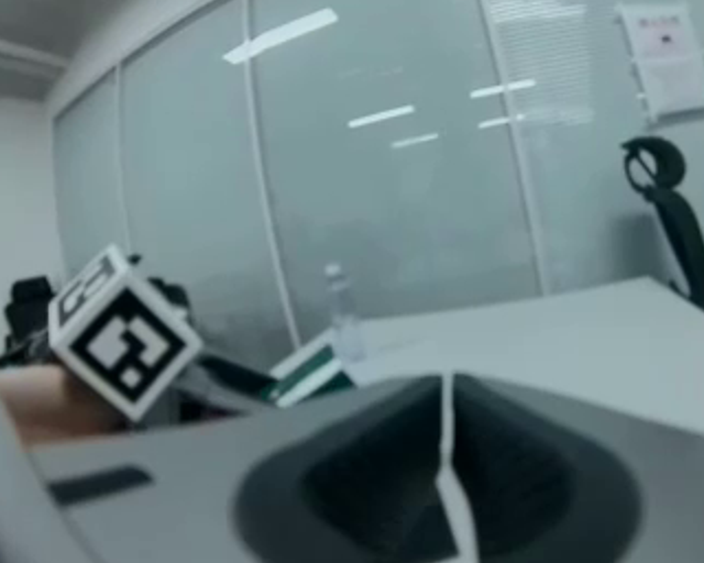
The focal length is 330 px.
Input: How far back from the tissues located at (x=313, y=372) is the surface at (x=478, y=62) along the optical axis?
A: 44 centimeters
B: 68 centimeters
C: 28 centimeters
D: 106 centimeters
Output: B: 68 centimeters
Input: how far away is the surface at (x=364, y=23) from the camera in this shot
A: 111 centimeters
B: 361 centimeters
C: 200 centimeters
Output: A: 111 centimeters
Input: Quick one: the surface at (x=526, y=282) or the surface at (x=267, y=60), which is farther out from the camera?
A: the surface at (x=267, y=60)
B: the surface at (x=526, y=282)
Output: A: the surface at (x=267, y=60)
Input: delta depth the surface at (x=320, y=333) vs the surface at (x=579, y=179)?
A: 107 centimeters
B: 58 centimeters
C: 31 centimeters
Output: B: 58 centimeters
